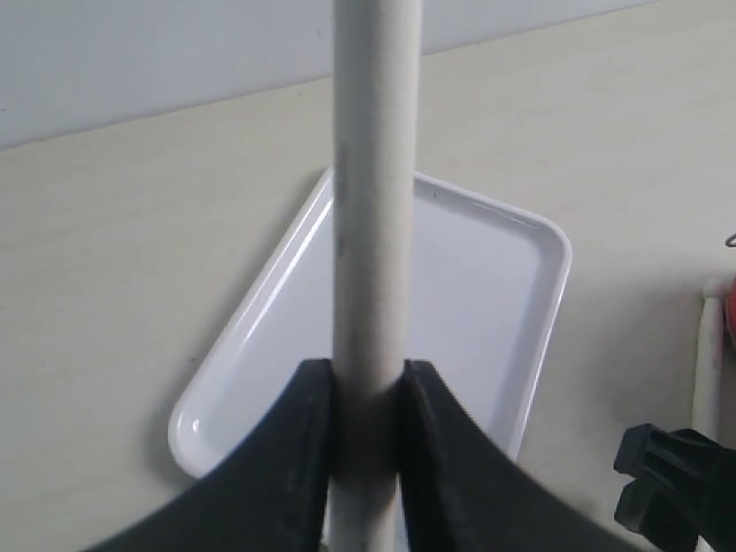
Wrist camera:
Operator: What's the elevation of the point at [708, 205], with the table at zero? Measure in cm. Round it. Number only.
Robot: 0
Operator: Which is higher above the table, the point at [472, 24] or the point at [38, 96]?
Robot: point at [38, 96]
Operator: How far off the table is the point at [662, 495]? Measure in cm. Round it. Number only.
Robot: 7
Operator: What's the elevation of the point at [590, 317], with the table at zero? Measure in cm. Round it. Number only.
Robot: 0
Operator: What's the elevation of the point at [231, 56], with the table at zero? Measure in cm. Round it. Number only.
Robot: 4
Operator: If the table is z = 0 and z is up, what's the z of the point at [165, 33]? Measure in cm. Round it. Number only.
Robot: 7
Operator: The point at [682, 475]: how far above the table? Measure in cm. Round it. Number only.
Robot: 8
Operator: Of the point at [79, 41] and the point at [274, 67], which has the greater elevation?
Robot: point at [79, 41]
